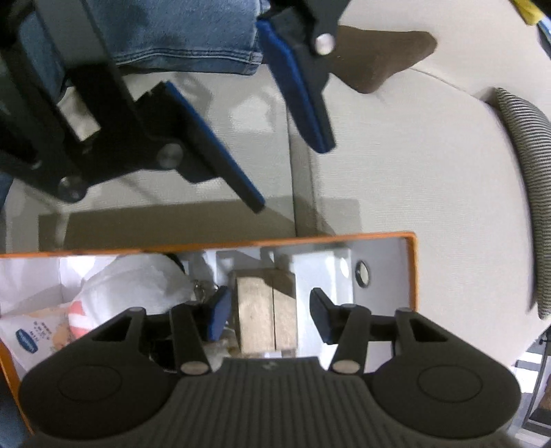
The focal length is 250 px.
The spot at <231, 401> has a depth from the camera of 4.4 centimetres.
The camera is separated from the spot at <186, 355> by 6.2 centimetres.
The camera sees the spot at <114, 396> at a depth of 4.0 centimetres.
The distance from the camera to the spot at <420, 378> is 4.7 centimetres.
